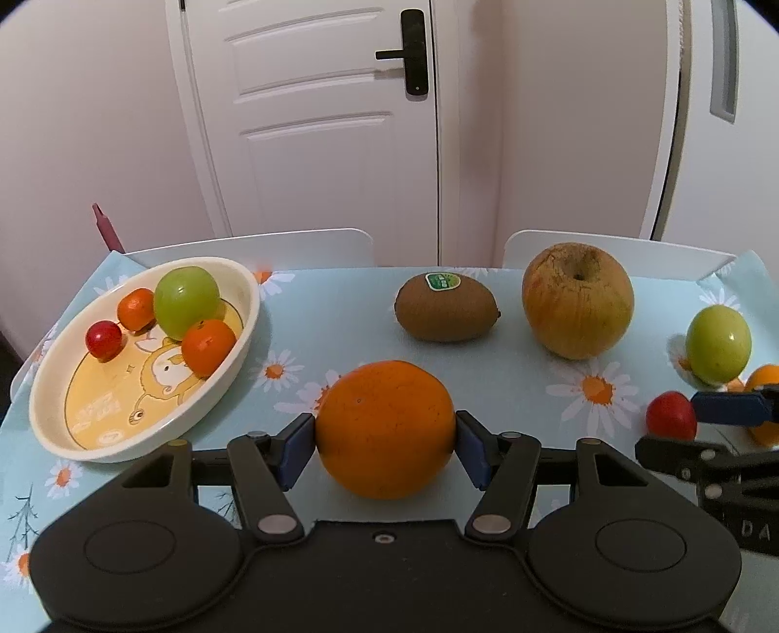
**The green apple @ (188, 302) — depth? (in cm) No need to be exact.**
about 22 centimetres

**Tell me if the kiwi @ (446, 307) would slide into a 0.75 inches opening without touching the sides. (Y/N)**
N

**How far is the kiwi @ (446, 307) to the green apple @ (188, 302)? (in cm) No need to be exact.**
about 17 centimetres

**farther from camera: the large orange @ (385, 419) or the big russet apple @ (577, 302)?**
the big russet apple

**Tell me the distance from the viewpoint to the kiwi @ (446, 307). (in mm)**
about 210 millimetres

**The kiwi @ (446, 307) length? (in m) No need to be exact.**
about 0.07 metres

